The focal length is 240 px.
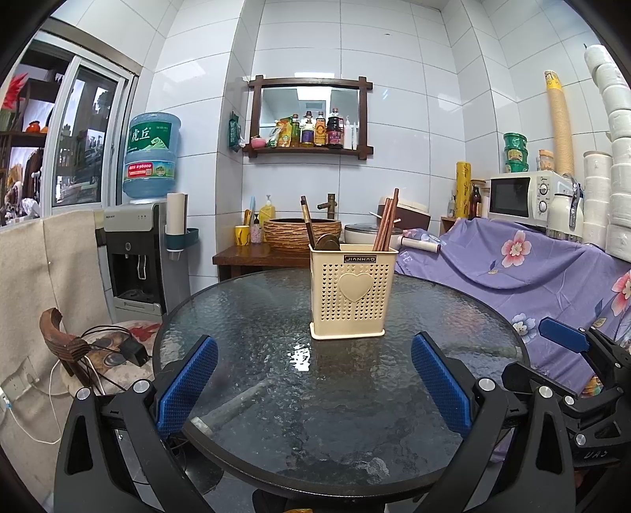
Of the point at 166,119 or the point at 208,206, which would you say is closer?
the point at 166,119

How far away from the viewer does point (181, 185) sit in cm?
100.8

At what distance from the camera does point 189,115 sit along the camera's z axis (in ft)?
3.013

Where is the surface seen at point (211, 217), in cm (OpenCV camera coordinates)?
(-49.0, -22.5, 105.0)

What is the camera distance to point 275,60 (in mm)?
1182

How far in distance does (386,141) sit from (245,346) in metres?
1.436

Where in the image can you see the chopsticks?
(385, 225)

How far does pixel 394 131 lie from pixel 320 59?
71.4 centimetres

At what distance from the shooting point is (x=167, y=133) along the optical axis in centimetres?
78.2

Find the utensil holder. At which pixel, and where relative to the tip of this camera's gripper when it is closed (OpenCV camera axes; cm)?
(352, 291), offset (6.1, 0.7, 25.8)

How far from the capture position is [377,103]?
49.86 inches

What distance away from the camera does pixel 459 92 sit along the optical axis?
1.199m

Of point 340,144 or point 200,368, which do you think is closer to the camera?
point 200,368

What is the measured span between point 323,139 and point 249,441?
1.399 m

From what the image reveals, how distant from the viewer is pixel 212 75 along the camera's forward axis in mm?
865

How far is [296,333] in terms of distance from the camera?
43.1 cm

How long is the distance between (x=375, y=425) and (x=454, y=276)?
0.850m

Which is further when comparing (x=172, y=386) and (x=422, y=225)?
(x=422, y=225)

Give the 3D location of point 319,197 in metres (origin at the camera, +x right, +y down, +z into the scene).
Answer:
(0.026, -0.410, 1.423)
